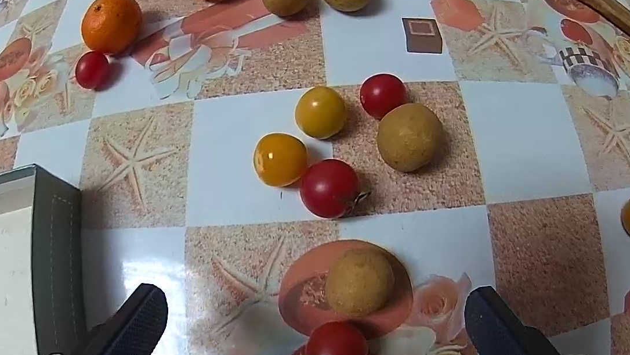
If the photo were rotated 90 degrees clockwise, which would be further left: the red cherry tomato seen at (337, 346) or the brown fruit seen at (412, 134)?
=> The red cherry tomato
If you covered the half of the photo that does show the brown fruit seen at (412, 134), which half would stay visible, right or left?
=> Left
